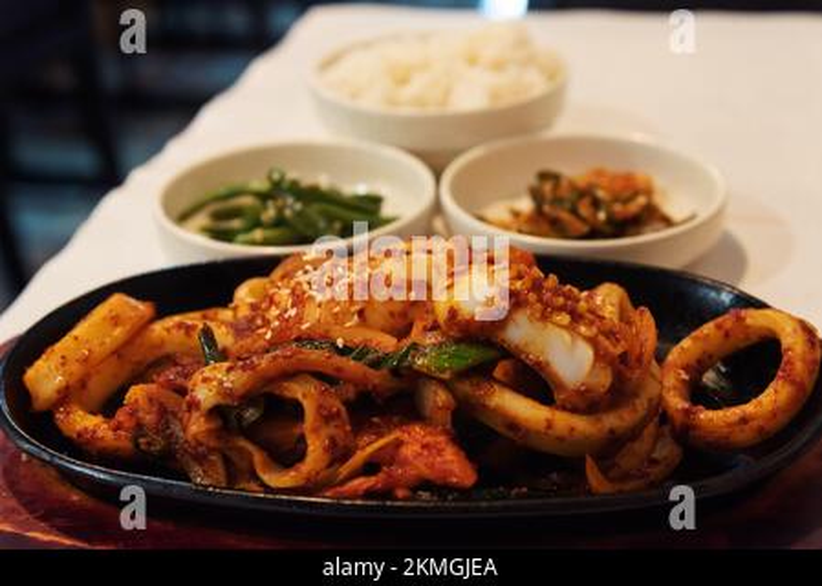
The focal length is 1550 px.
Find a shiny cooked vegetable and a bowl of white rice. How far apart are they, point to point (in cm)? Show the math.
Shiny cooked vegetable: pixel (281, 211), depth ≈ 60.7 cm
Bowl of white rice: pixel (440, 88), depth ≈ 68.0 cm
Gap across the image ≈ 8.6 cm
Depth gap = 68.0 - 60.7 = 7.3 cm
Distance = √(gap across the image² + depth gap²) = √(8.6² + 7.3²) = 11.3 cm
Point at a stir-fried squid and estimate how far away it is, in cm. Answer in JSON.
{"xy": [405, 379], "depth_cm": 45.1}
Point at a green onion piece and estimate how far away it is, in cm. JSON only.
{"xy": [453, 358], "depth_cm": 44.1}
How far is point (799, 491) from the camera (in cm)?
43.9
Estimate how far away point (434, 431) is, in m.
0.443
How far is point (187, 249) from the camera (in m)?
0.575
